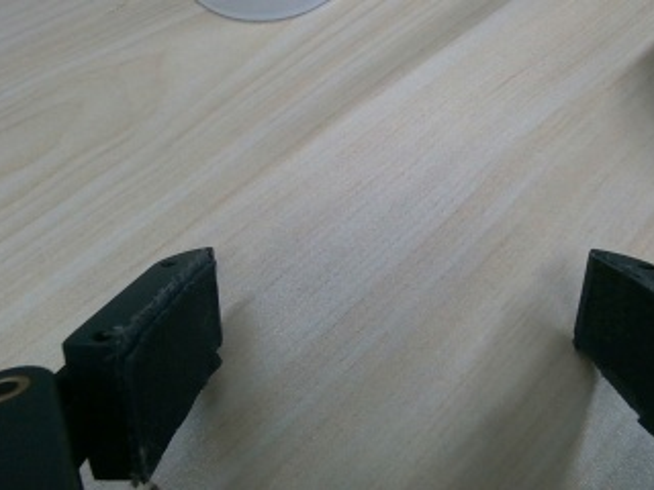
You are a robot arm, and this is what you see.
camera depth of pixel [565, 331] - 0.101 metres.
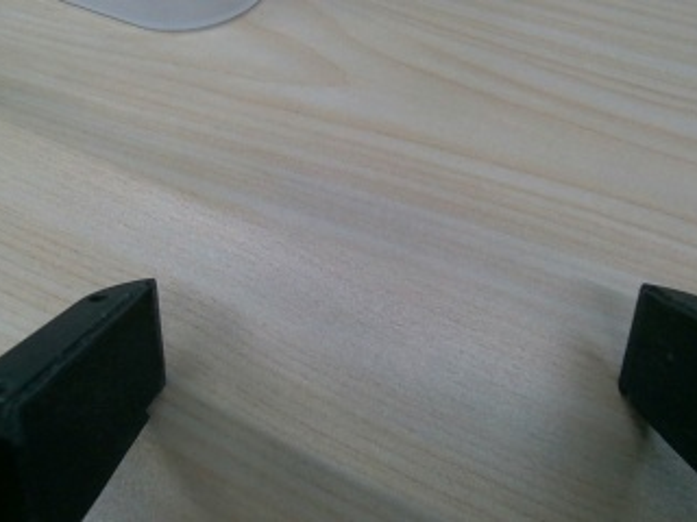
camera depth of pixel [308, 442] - 0.092 metres.
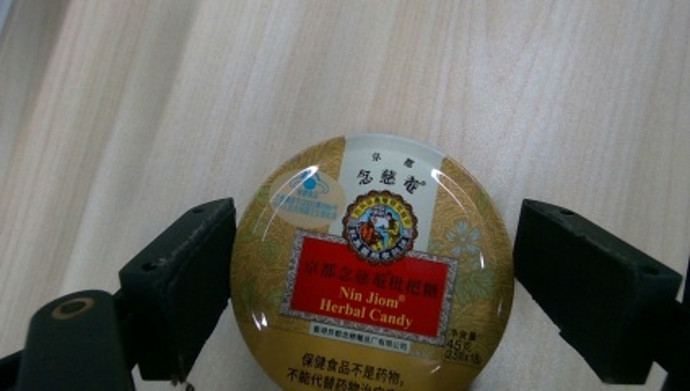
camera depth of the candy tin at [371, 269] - 0.088 metres.
